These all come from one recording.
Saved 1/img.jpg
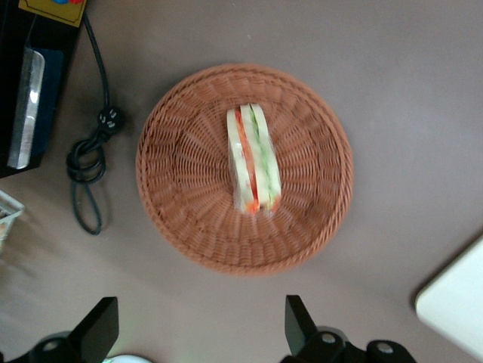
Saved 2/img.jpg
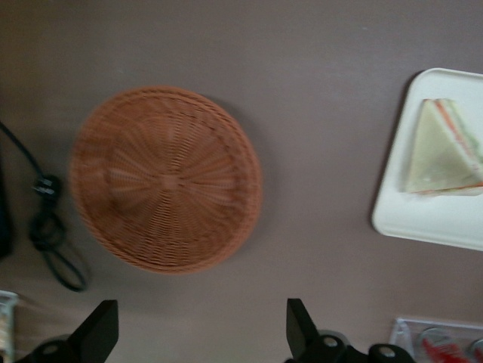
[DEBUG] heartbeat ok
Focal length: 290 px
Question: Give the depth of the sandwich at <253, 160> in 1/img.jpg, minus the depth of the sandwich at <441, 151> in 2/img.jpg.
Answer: -11.4 cm.

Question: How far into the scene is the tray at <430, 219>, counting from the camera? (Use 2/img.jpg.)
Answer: 48.5 cm.

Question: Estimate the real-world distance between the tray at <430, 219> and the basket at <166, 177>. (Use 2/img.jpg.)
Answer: 44.5 cm.

